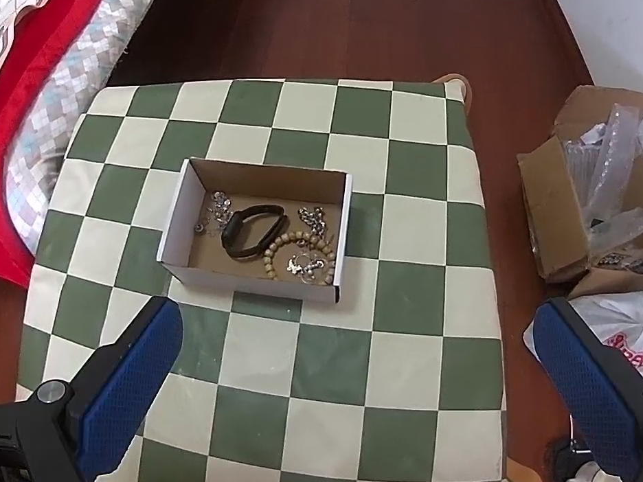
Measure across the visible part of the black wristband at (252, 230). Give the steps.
True span ≈ 7.3 cm
Opposite edges: (222, 242), (287, 218)
Span in pixels = √((287 − 222)² + (242 − 218)²) = 69 px
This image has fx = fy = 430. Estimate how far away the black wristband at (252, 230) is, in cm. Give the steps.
Depth = focal length × true span ÷ span in pixels = 430 × 7.3 ÷ 69 = 45.5 cm
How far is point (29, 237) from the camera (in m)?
0.473
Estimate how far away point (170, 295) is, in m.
0.411
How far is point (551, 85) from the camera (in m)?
1.167
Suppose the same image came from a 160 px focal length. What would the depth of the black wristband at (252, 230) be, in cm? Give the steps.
Depth = focal length × true span ÷ span in pixels = 160 × 7.3 ÷ 69 = 16.9 cm
